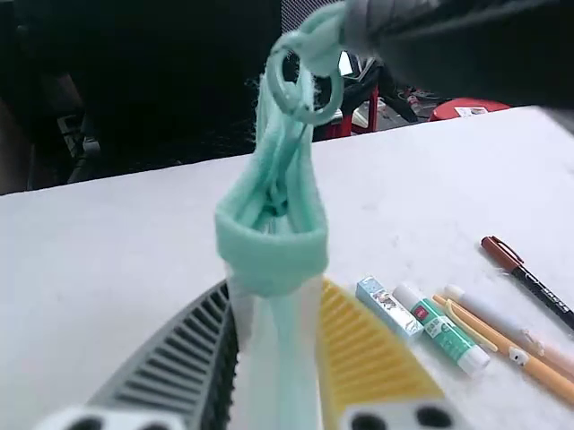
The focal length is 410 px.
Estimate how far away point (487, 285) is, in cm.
32.8
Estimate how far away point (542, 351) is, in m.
0.281
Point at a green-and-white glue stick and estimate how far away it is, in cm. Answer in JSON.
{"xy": [441, 329], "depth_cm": 27.9}
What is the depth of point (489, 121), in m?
0.518
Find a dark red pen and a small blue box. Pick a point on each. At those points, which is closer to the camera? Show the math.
Dark red pen: pixel (527, 279), depth: about 32.8 cm
Small blue box: pixel (387, 306), depth: about 29.1 cm
Compare the depths: 29.1 < 32.8
Closer to the camera: small blue box
